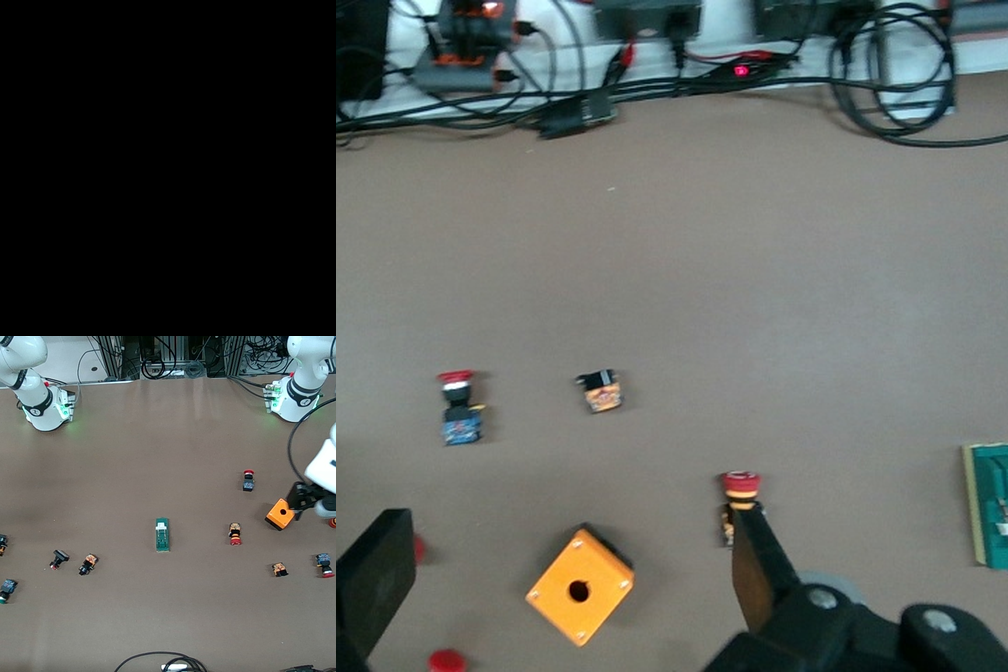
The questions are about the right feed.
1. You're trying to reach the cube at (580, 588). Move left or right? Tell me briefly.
Compared with the jaws, the cube at (580, 588) is off to the left.
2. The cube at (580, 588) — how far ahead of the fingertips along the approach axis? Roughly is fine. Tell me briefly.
The along-axis distance from the fingertips to the cube at (580, 588) works out to 35cm.
